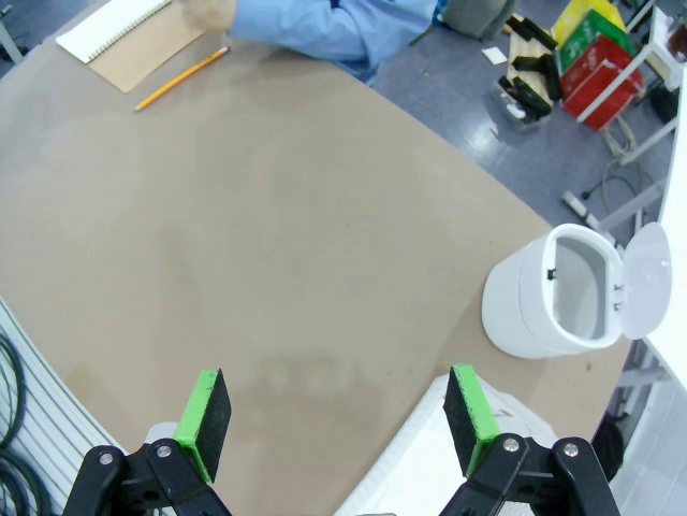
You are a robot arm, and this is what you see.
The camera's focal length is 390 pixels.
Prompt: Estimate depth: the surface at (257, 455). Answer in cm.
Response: Around 39.9 cm.

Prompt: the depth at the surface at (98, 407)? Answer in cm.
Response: Around 38.3 cm.

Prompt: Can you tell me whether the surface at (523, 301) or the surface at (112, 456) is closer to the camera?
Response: The surface at (112, 456).

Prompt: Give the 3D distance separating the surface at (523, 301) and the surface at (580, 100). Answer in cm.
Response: Around 201.3 cm.

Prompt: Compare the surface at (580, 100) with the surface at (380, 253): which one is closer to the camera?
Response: The surface at (380, 253).

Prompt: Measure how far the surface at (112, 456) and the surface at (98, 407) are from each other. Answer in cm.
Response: Around 40.2 cm.

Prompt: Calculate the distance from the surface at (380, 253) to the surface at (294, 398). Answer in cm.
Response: Around 20.5 cm.

